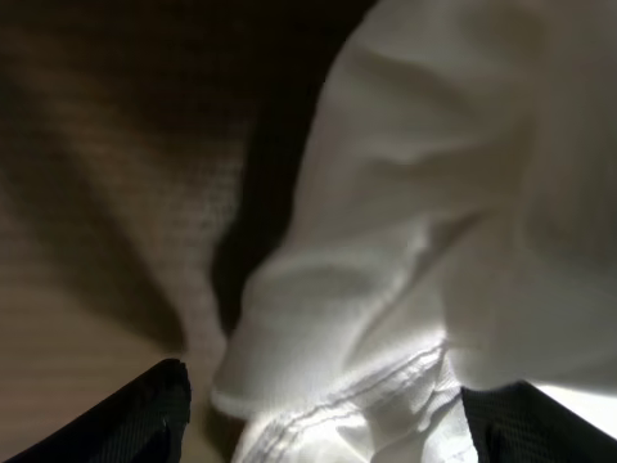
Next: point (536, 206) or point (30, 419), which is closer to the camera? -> point (536, 206)
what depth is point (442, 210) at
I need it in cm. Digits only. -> 8.3
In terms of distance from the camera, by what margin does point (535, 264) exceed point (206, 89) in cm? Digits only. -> 2.6
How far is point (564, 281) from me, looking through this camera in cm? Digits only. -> 9.3
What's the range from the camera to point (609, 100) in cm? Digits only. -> 7.3
